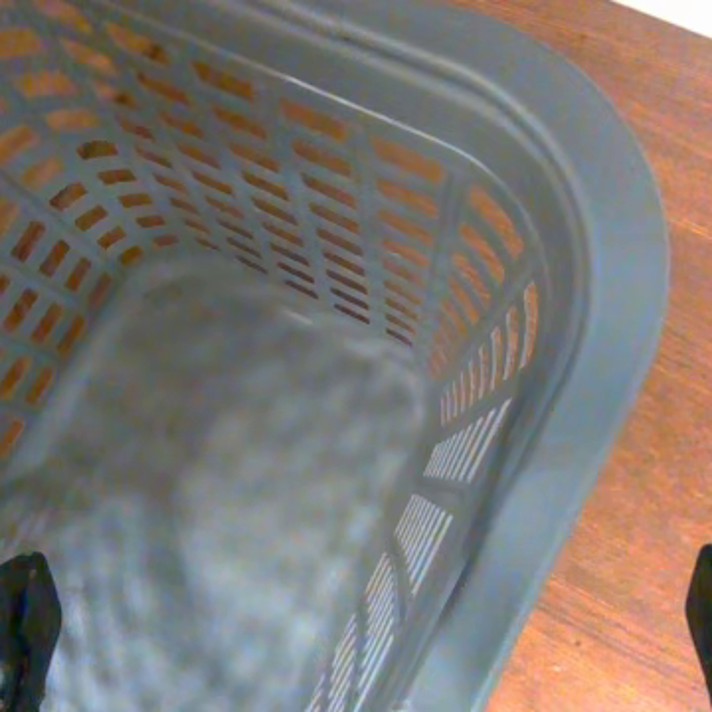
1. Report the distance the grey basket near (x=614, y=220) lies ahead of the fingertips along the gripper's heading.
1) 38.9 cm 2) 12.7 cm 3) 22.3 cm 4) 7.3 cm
4)
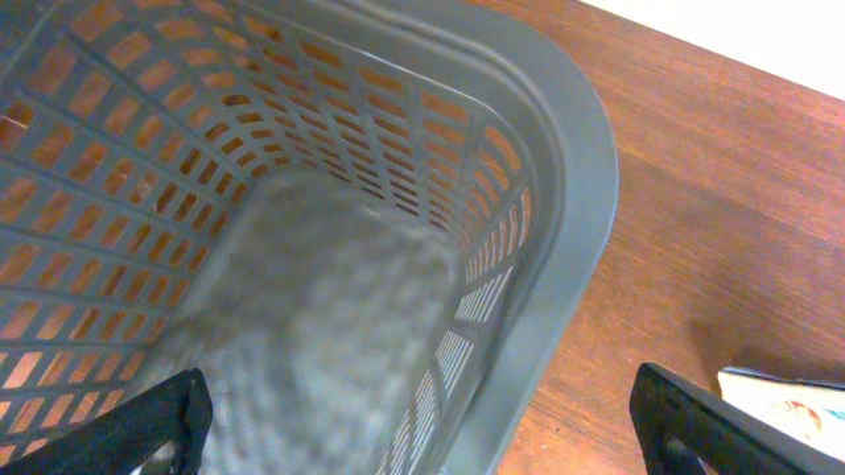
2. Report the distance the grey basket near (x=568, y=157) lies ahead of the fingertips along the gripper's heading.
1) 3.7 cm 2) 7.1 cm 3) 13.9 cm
2)
